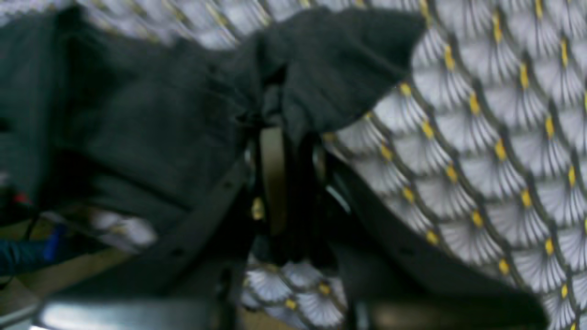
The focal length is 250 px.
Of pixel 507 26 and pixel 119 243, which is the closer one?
pixel 507 26

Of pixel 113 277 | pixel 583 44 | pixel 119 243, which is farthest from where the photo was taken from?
pixel 119 243

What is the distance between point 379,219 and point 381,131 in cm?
10.1

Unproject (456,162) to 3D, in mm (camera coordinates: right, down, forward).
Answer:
(97, -1, 149)

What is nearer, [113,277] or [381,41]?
[113,277]

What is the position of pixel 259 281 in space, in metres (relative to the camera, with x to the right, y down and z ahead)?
(-0.026, 0.085, 0.185)

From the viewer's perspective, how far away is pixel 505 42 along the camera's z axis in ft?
0.452

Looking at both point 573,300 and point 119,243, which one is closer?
point 573,300

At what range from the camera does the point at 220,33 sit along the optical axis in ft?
0.583

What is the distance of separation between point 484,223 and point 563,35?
0.109 m

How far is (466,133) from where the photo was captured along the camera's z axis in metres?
0.147

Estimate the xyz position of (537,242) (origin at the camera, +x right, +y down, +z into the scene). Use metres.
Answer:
(0.139, 0.044, 0.142)

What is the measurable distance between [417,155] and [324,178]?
0.092 meters

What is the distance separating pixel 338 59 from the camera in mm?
141

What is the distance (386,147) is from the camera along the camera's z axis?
6.24 inches

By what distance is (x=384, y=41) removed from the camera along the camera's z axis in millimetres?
140

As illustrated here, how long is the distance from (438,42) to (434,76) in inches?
0.77

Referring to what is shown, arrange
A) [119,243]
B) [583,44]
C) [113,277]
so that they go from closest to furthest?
[113,277]
[583,44]
[119,243]

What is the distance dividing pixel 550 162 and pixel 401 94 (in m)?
0.089

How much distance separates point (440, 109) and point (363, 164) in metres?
0.055

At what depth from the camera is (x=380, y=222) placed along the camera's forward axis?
6.8cm

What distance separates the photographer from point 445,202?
0.501 ft

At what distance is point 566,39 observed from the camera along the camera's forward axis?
0.429ft
